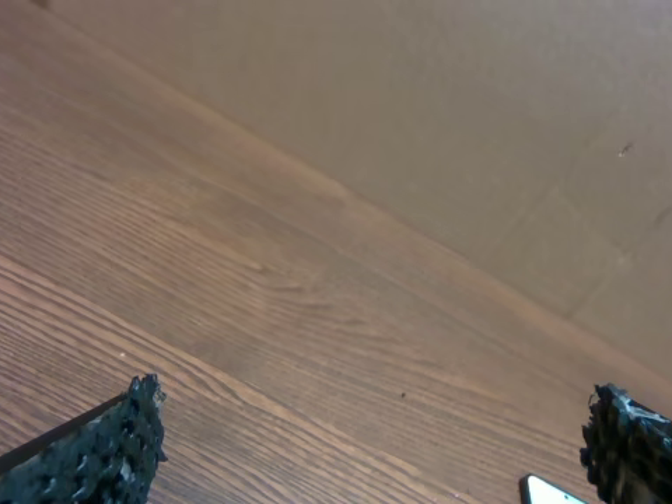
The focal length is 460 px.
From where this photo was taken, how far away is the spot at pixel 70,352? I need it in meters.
Roughly 0.266 meters.
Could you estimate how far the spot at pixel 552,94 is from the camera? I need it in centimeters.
It's roughly 52.2 centimeters from the lens.
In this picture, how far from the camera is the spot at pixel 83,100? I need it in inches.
The spot at pixel 83,100 sits about 19.2 inches away.
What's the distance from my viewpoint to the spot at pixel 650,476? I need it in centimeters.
Estimated at 7.3 centimeters.
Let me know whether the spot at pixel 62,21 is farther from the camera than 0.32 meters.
Yep.
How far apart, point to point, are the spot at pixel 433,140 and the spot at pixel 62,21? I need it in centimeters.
Best guess: 50.0 centimeters.
